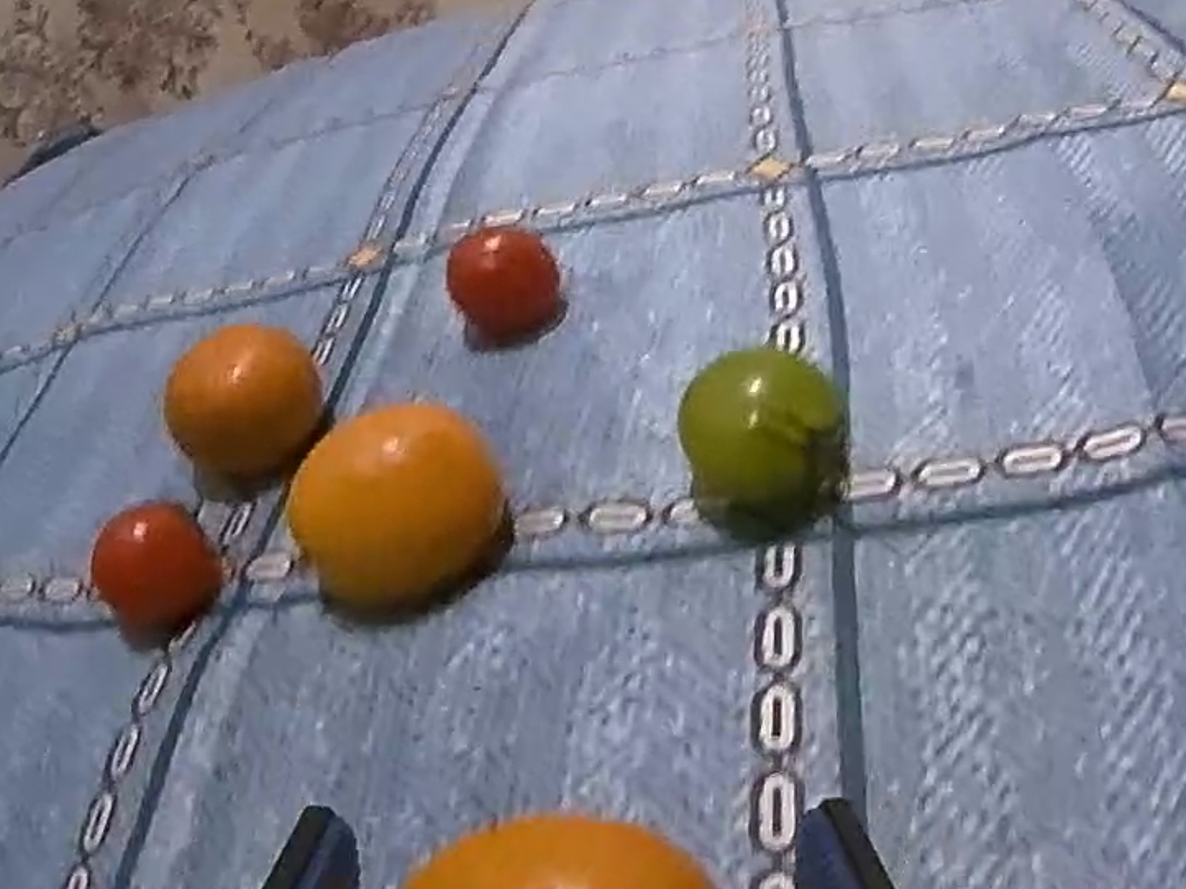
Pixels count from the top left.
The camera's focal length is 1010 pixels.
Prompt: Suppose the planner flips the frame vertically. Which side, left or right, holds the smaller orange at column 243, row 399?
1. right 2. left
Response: 2

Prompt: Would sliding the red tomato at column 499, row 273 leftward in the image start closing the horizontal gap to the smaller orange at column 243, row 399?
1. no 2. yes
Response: 2

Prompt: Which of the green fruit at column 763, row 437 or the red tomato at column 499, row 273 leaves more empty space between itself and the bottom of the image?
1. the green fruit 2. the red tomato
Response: 2

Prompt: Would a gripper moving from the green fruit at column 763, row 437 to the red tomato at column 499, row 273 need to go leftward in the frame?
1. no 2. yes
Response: 2

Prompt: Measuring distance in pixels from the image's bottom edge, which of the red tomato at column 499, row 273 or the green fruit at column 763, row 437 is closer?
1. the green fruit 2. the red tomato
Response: 1

